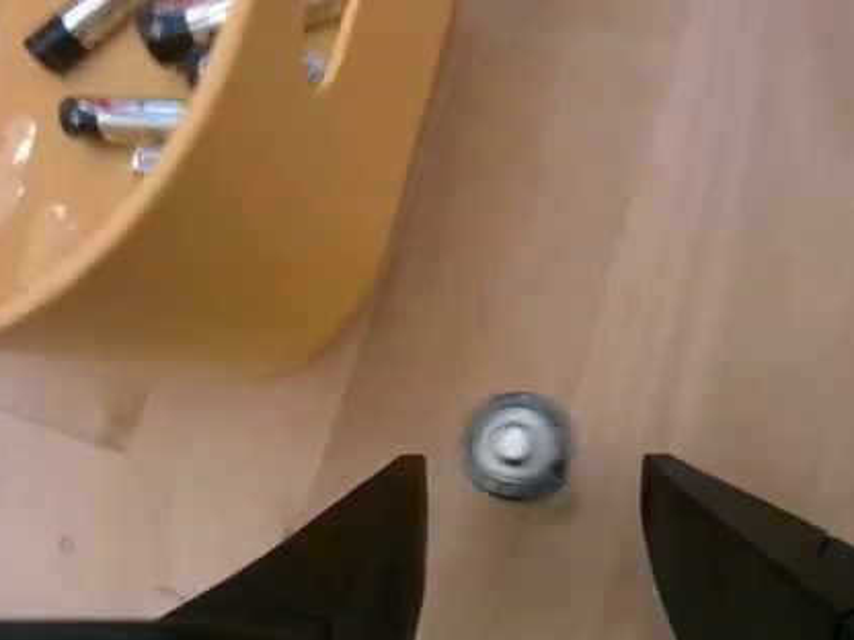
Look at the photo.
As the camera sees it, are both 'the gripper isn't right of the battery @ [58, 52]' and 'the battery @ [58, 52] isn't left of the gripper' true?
no
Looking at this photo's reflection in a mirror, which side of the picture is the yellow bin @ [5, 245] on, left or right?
right
